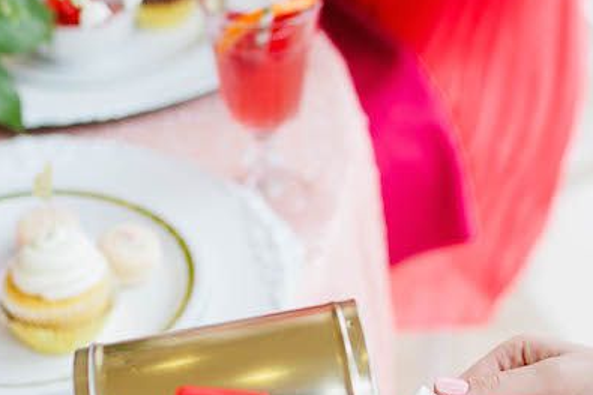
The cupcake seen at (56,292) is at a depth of 0.85 m.
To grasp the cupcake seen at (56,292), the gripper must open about 0.07 m.
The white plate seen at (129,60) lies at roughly 1.10 m from the camera.
